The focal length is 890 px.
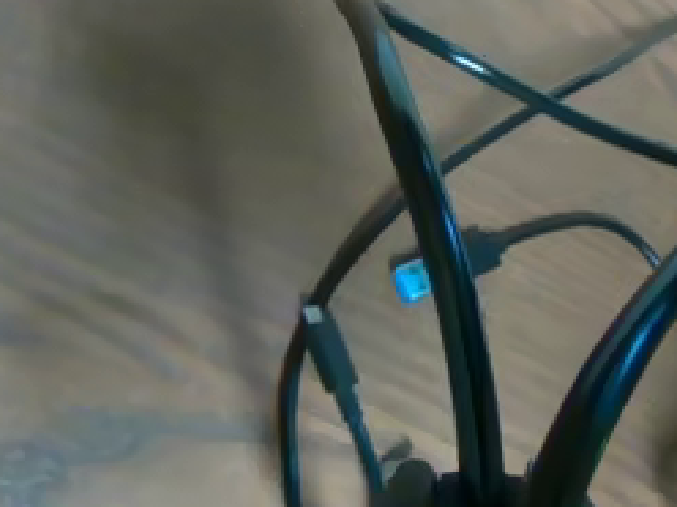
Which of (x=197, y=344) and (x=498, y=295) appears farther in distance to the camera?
(x=498, y=295)

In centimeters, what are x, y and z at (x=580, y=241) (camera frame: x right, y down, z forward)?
(9.2, -0.5, 32.9)

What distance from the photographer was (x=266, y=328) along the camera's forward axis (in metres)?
0.276

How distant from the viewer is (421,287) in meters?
0.294

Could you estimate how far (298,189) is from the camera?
287 millimetres

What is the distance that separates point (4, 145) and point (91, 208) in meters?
0.028

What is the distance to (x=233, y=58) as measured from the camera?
0.285m

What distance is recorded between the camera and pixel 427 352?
0.973ft

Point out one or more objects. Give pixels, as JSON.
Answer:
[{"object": "black cables", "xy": [432, 227]}]

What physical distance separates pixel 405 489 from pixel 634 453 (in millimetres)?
265

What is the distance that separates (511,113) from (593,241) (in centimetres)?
5.9

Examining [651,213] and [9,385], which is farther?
[651,213]

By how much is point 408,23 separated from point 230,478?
0.162m

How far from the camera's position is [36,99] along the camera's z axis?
26.0 cm

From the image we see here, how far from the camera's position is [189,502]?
0.260m

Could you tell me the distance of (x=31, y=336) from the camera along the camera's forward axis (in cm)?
25.1

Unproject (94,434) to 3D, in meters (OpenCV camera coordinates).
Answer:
(-0.063, 0.048, 0.254)

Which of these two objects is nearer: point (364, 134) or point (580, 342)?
point (364, 134)
